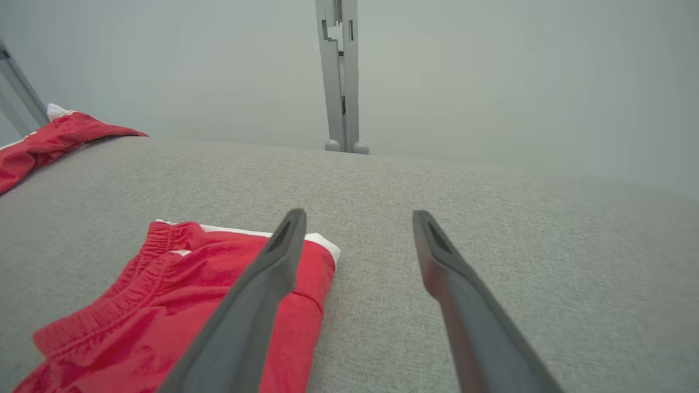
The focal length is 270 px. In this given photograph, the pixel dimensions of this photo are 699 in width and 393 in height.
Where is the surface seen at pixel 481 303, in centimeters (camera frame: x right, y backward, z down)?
(3.3, -6.6, 2.7)

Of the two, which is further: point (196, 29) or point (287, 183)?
point (196, 29)

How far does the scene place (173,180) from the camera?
0.333 meters

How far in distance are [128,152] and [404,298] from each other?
0.466 meters

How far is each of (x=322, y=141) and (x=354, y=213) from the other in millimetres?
468

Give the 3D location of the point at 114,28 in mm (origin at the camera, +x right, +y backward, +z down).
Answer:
(-573, -635, -409)

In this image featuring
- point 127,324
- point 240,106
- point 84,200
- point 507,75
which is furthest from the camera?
point 240,106

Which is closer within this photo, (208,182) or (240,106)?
(208,182)

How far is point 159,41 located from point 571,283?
2.870 ft

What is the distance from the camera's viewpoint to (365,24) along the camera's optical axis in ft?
1.734

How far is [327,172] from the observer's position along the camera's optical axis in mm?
342

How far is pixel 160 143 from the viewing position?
0.449 m

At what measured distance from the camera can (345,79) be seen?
602 mm

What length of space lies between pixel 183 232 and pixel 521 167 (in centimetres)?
69.3

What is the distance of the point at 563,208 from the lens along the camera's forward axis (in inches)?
10.89

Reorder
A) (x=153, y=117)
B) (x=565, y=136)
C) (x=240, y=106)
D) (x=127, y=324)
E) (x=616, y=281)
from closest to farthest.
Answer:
(x=127, y=324)
(x=616, y=281)
(x=565, y=136)
(x=240, y=106)
(x=153, y=117)

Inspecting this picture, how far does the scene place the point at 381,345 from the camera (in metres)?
0.174

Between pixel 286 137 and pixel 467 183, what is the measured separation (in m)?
0.524

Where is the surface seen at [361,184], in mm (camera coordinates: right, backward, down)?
(15, -314, -11)

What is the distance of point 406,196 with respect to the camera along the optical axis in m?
0.294

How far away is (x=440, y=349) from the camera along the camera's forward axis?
0.562ft

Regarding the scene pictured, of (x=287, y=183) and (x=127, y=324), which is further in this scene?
(x=287, y=183)

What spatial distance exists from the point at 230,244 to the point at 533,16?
604 mm
